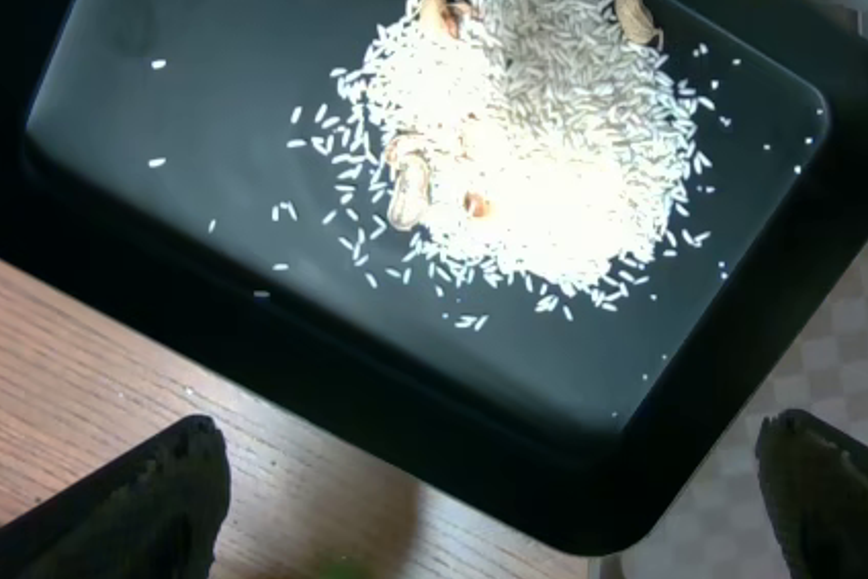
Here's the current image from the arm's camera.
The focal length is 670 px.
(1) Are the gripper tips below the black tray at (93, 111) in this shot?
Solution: Yes.
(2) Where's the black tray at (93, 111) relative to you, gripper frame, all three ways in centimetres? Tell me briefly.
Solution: 14.0 centimetres left, 0.2 centimetres up and 15.5 centimetres forward to reach the black tray at (93, 111).
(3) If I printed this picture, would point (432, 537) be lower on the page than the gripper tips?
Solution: Yes.
